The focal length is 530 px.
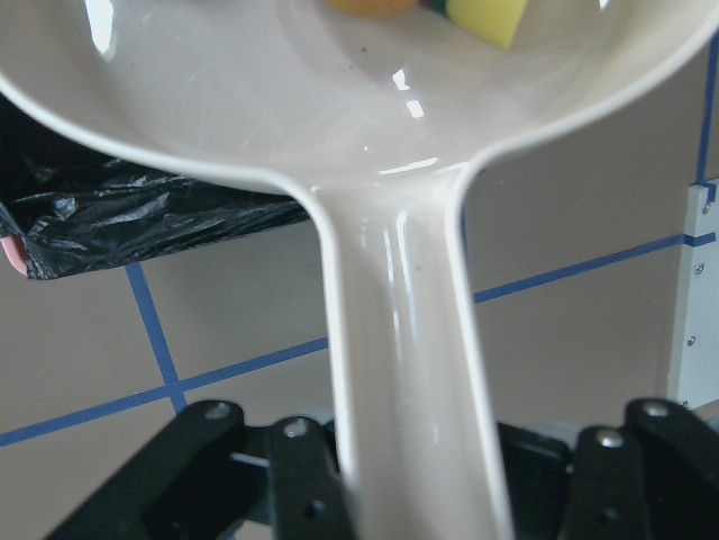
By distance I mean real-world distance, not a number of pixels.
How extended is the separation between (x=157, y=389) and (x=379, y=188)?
12.82 inches

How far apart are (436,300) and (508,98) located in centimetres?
11.0

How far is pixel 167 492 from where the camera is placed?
9.1cm

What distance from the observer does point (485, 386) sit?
116 mm

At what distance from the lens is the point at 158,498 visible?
3.47 inches

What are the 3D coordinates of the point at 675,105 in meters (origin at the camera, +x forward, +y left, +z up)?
(0.452, -0.265, 0.141)

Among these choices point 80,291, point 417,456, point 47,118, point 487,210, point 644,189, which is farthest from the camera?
point 644,189

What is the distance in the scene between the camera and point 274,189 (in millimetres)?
142

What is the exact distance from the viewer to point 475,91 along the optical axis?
20.6 centimetres

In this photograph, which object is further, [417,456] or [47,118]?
[47,118]

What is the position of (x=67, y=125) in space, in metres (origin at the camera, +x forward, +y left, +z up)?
(0.142, 0.081, 0.039)

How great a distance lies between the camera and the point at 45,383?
0.375 m

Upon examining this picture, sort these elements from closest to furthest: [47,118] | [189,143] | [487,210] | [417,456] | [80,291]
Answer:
[417,456] → [47,118] → [189,143] → [80,291] → [487,210]

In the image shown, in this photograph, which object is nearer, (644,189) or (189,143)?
(189,143)

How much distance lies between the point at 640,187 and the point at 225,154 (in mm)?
403

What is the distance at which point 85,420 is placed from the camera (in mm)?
393

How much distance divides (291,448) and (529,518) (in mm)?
54

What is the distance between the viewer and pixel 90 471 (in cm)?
40.6

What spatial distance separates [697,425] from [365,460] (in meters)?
0.066

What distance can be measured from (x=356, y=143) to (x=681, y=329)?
47.0cm

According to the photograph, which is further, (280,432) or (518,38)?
(518,38)

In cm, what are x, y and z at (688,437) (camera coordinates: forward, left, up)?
(10.0, -6.1, -3.2)

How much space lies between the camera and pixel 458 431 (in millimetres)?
116
